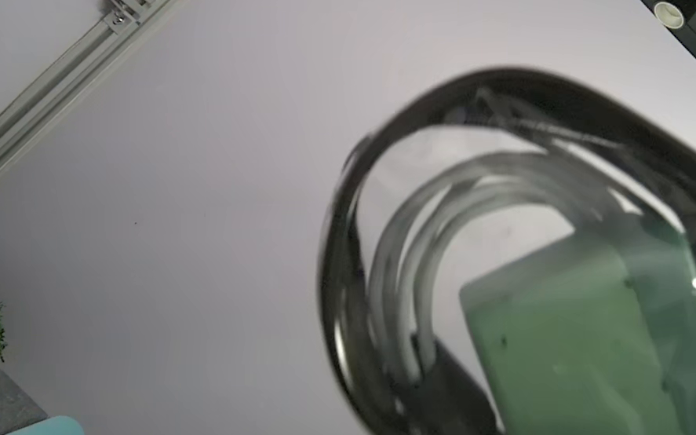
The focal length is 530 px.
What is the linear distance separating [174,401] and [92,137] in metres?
0.342

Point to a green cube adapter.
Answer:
(592,364)

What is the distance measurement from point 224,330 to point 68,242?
0.227 metres

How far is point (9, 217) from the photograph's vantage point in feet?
2.517

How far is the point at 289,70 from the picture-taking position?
29.88 inches

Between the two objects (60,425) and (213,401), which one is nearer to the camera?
(60,425)

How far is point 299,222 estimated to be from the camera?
749mm

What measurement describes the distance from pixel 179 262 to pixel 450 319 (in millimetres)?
695

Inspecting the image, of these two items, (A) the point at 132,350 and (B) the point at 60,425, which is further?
(A) the point at 132,350

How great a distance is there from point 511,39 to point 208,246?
1.669 ft

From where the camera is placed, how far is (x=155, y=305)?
751 millimetres

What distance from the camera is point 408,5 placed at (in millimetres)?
755

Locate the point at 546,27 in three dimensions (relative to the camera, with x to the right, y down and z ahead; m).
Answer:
(0.301, -0.270, 0.745)

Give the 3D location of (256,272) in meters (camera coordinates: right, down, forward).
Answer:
(-0.114, 0.065, 0.748)

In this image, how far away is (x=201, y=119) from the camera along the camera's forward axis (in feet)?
2.499

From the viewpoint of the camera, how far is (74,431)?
666 millimetres

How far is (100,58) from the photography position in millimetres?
751

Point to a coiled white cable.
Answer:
(437, 233)

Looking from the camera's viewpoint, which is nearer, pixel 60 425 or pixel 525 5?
pixel 60 425
